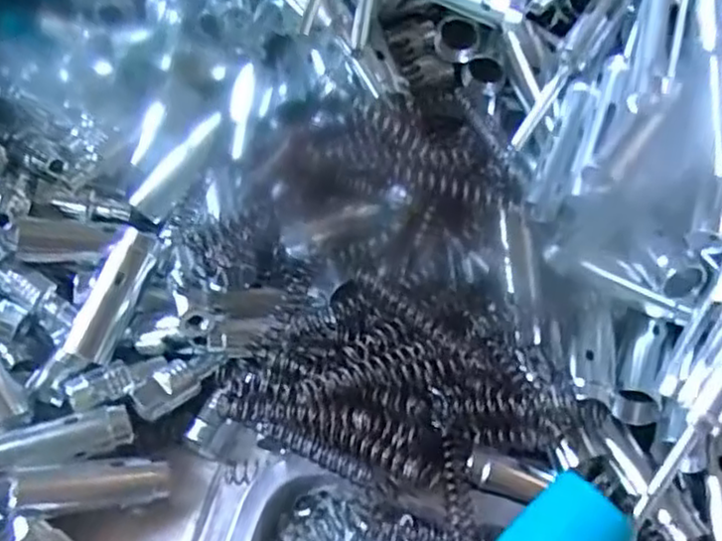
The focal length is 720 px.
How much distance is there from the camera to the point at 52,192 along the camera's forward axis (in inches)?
15.40

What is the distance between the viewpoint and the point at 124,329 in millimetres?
371

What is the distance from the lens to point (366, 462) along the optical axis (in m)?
0.337

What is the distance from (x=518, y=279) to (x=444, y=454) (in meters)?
0.095

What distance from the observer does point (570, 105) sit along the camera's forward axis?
360 mm

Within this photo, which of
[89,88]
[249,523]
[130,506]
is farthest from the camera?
[89,88]

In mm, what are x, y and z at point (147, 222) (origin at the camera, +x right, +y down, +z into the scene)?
(-118, -26, 398)

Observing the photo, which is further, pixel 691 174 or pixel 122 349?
pixel 122 349

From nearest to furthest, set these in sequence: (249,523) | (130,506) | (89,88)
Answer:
(249,523) → (130,506) → (89,88)

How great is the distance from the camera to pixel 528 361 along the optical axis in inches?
14.06

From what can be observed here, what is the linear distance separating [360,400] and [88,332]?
14.0 centimetres

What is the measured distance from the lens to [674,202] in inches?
13.20

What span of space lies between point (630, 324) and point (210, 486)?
0.232 m

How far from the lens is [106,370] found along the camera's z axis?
1.204 feet

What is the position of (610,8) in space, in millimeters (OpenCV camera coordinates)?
(123, -130, 360)

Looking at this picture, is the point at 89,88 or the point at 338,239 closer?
the point at 338,239

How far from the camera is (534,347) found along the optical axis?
359 mm

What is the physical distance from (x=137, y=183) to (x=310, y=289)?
4.83 inches

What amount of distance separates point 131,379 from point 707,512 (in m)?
0.288

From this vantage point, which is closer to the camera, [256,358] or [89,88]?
[256,358]

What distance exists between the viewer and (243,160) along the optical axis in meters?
0.394

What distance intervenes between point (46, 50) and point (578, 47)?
11.50 inches

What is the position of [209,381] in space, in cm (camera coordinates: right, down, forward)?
(-8.0, 5.9, 37.6)
